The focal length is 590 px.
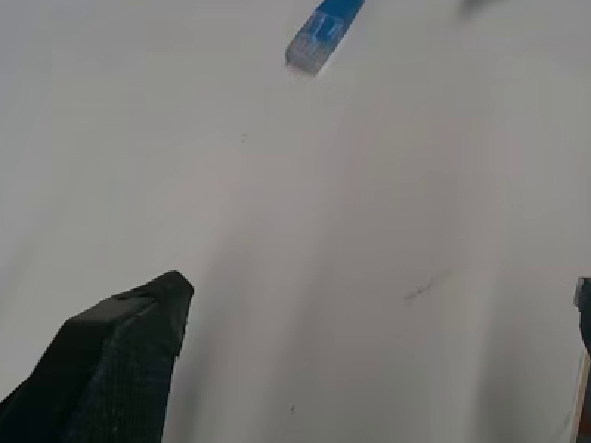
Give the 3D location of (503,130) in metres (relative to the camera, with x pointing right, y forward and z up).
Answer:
(0.065, 0.178, 0.028)

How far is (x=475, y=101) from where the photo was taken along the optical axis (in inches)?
7.26

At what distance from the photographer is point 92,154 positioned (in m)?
0.192

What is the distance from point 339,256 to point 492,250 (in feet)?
0.141

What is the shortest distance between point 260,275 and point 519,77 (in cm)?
10.6

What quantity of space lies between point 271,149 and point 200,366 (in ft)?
0.230

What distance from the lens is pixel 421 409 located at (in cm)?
14.2

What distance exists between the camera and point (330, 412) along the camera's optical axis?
0.144 meters

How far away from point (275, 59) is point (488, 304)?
10.9 cm

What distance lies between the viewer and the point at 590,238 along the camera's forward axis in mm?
158

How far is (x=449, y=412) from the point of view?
0.140 meters

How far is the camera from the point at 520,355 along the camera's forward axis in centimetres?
14.5

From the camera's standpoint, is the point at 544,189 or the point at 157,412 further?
the point at 544,189

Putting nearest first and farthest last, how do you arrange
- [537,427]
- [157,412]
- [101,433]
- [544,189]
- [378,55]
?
[101,433]
[157,412]
[537,427]
[544,189]
[378,55]

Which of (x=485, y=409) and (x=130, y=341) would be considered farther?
(x=485, y=409)

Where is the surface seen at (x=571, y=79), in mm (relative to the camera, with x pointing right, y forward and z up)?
(90, 185, 47)

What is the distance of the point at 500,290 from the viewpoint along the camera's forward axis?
0.154 meters

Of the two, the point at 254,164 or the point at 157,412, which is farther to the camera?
the point at 254,164

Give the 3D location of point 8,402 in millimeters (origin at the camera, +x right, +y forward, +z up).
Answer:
(-33, 68, -21)

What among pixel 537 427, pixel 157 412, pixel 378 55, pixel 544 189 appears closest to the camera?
pixel 157 412

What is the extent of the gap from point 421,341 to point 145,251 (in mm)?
83

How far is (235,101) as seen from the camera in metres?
0.196

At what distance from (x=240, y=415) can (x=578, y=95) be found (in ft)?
0.467
